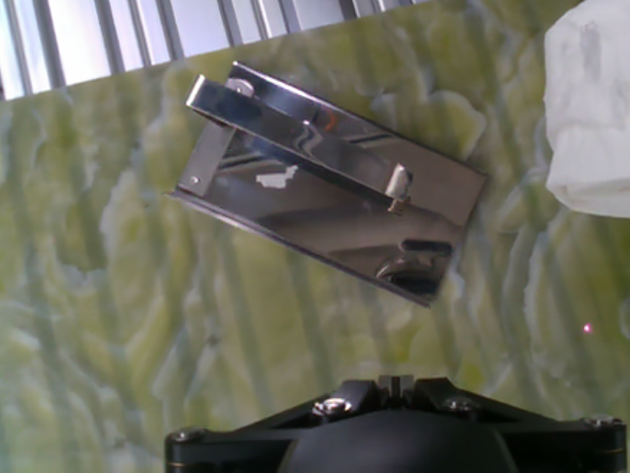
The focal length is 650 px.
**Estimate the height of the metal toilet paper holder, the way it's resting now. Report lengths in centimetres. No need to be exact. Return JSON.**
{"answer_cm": 9}

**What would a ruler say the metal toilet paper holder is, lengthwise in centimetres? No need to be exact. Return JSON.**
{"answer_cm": 18}

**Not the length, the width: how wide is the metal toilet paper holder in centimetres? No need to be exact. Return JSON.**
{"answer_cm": 10}

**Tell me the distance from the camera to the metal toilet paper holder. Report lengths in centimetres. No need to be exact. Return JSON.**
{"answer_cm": 42}

